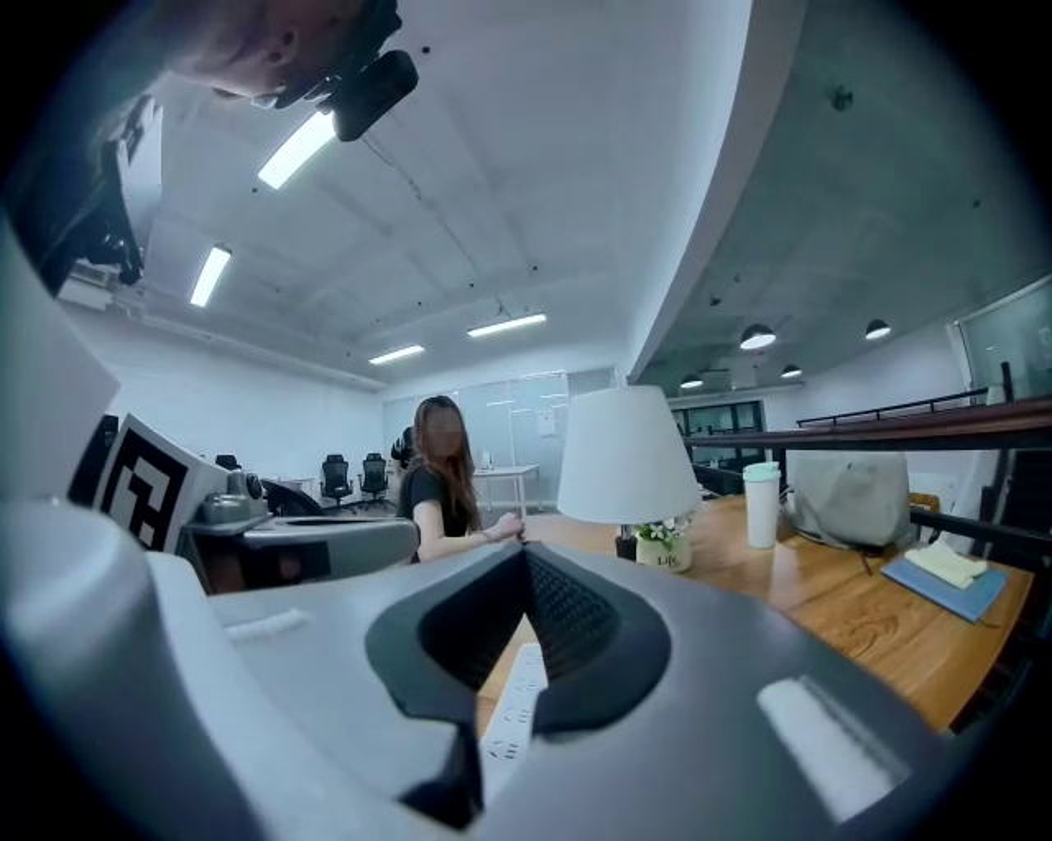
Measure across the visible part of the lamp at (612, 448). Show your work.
True span ~ 16.9 cm
Edge pixels: (595, 392), (636, 524)
Span in the image = sqrt((636 - 595)**2 + (524 - 392)**2) = 138 px
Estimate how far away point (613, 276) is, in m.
3.526
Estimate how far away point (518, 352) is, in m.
4.571
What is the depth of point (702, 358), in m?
5.056
